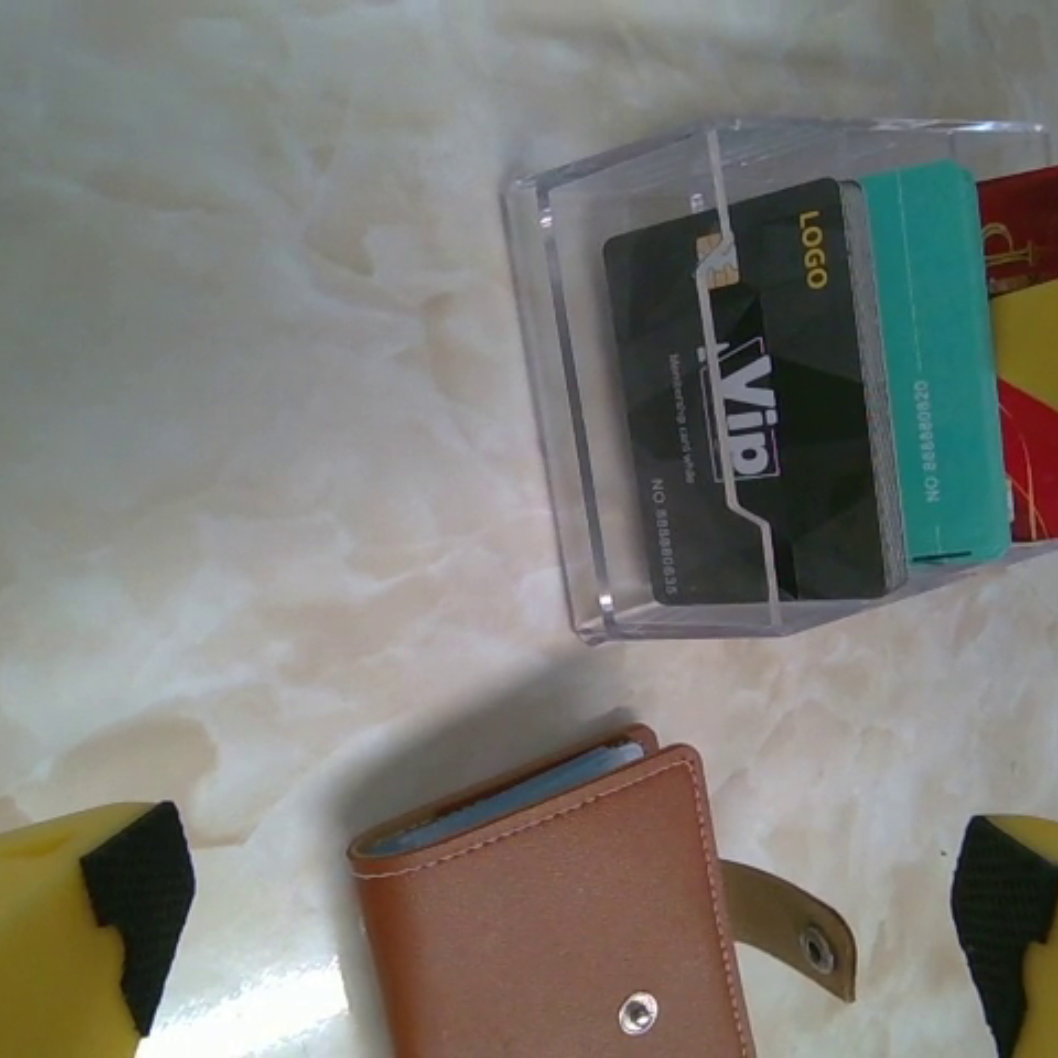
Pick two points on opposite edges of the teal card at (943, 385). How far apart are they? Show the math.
Real size ≈ 8.5 cm
Endpoints: (916, 166), (965, 560)
Size in the image = sqrt((965 - 916)^2 + (560 - 166)^2) = 397 px
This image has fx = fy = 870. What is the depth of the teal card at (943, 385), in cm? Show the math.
Distance from the camera = focal length * real size / size in the image = 870 * 8.5 / 397 = 18.6 cm
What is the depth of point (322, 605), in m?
0.167
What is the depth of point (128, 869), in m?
0.082
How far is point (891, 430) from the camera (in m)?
0.183
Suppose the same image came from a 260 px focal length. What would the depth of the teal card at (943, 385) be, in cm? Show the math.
Distance from the camera = focal length * real size / size in the image = 260 * 8.5 / 397 = 5.6 cm
